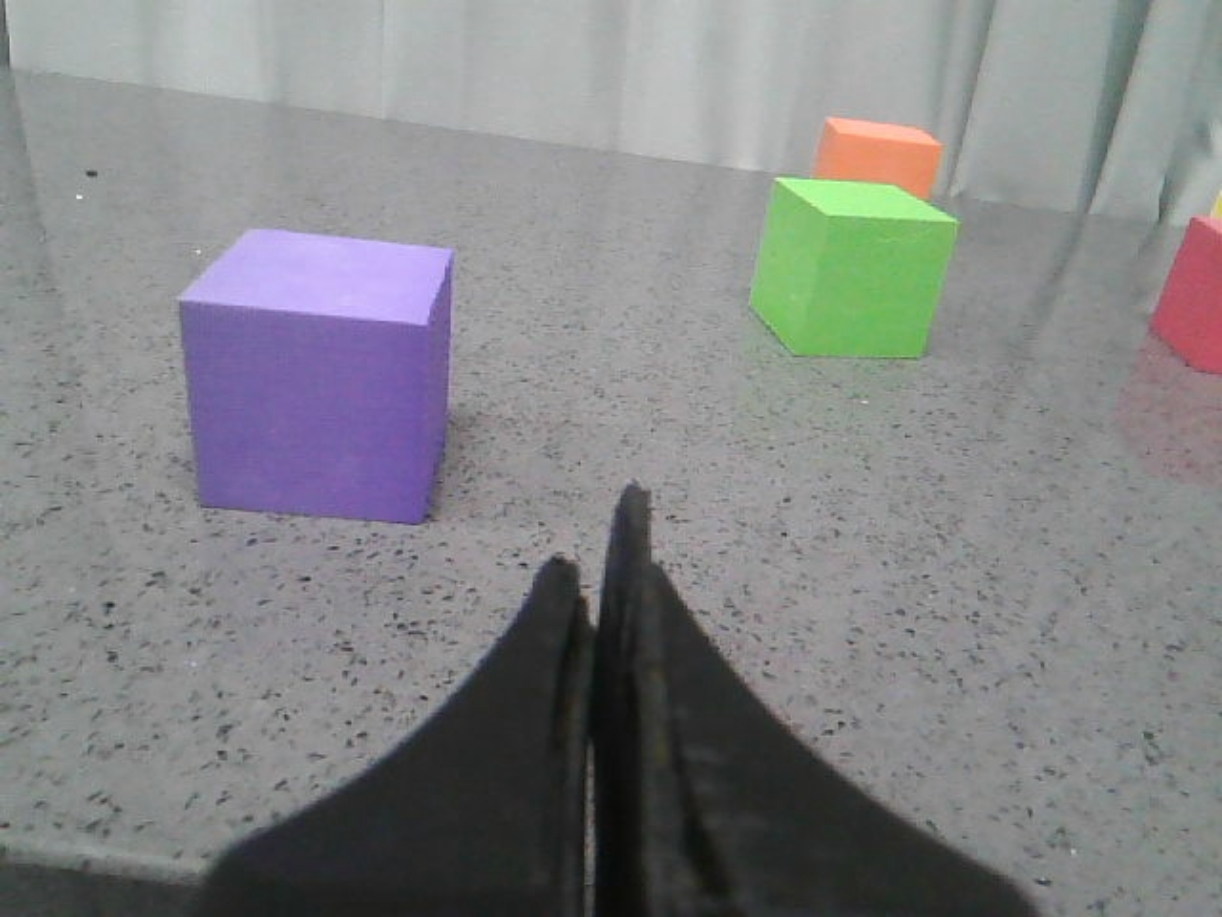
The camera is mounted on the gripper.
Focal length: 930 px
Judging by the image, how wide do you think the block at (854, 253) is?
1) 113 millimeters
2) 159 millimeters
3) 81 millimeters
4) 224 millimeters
3)
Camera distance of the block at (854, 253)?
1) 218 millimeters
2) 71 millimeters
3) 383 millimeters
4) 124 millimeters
3)
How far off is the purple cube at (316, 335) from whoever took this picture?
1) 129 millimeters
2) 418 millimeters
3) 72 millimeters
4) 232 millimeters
4)
